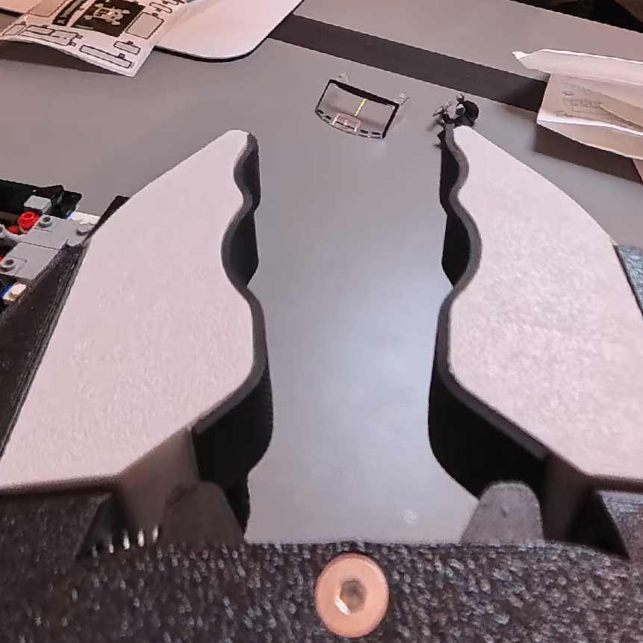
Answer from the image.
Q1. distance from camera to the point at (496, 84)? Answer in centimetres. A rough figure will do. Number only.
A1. 39

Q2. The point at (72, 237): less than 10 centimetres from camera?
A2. no

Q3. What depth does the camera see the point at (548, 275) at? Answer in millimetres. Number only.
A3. 87

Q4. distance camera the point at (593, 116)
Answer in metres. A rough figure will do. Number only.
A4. 0.35

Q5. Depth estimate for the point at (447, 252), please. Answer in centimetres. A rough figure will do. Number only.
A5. 11

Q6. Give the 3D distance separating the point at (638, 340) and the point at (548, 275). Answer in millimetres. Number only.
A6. 15

